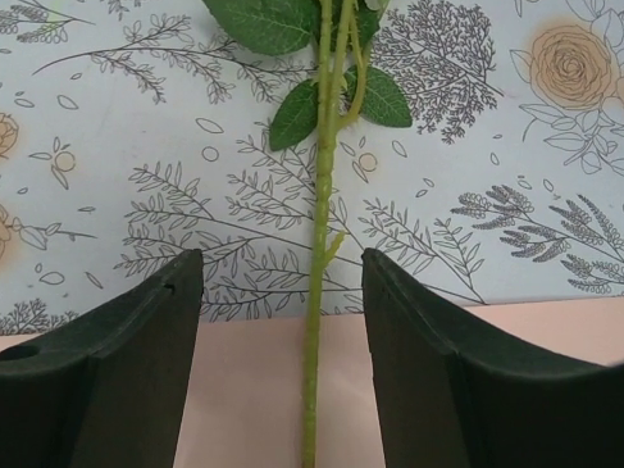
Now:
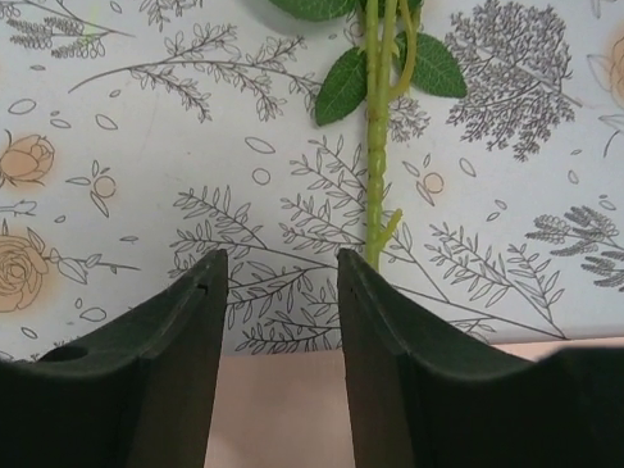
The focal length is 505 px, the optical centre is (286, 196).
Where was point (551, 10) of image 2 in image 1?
[478, 9]
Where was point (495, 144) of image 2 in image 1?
[424, 128]
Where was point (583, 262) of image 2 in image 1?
[502, 235]
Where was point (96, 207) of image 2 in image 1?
[57, 180]
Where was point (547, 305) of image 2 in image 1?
[469, 273]
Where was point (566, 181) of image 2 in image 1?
[489, 162]
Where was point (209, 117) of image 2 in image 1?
[163, 99]
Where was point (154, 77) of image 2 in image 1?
[113, 62]
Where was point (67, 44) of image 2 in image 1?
[32, 30]
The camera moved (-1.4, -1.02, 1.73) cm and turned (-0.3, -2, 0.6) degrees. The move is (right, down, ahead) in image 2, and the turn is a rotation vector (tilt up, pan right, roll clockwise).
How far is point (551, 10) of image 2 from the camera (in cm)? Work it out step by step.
Match in image 1: (478, 9)
Lens distortion: small
Without the rotation = (478, 9) rotated by (0.3, 2, -0.6) degrees = (497, 1)
Disparity in x = 497 - 551 = -54 px
Pixels from centre = 497 - 286 = 211 px
Depth = (focal length × move right - pixels from centre × move ahead) / disparity = (505 × (-1.4) - 211 × 1.73) / (-54) = (-707 - 365.03) / (-54) = -1072.03 / (-54) = 19.9 cm
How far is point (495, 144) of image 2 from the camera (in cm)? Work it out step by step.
Match in image 1: (424, 128)
Lens distortion: small
Without the rotation = (424, 128) rotated by (0.3, 2, -0.6) degrees = (442, 123)
Disparity in x = 442 - 495 = -53 px
Pixels from centre = 442 - 286 = 156 px
Depth = (focal length × move right - pixels from centre × move ahead) / disparity = (505 × (-1.4) - 156 × 1.73) / (-53) = (-707 - 269.88) / (-53) = -976.88 / (-53) = 18.4 cm
